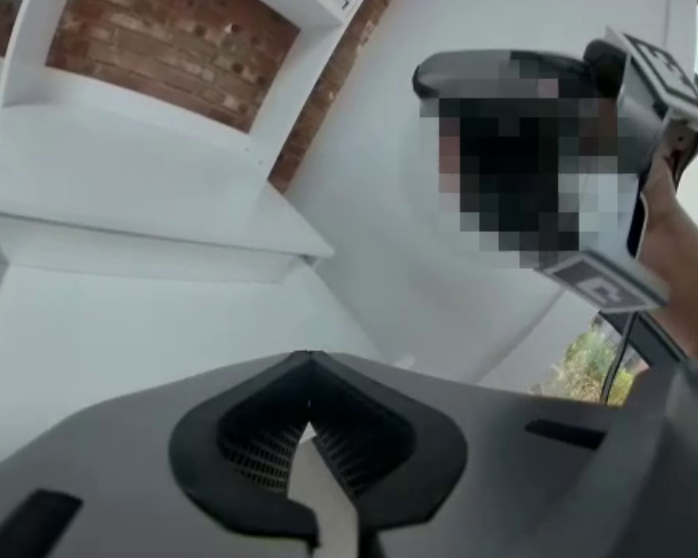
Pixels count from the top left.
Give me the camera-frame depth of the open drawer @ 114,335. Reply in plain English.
Relative to the camera, the open drawer @ 114,335 sits at a depth of 225 millimetres.

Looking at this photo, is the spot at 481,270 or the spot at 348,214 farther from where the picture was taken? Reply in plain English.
When the spot at 481,270 and the spot at 348,214 are compared by camera distance, the farther is the spot at 348,214.

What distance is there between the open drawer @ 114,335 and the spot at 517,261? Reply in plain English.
The distance of the open drawer @ 114,335 from the spot at 517,261 is about 826 millimetres.

